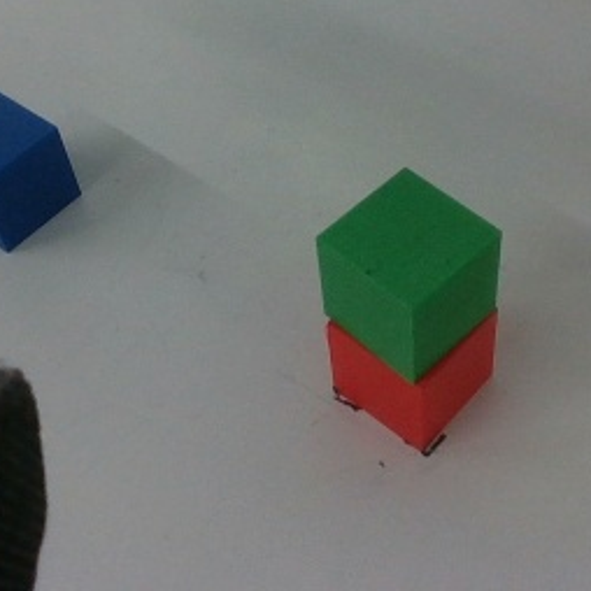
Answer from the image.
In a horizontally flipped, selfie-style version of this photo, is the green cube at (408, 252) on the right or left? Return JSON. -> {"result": "left"}
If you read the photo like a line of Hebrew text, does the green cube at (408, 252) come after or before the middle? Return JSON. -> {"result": "before"}
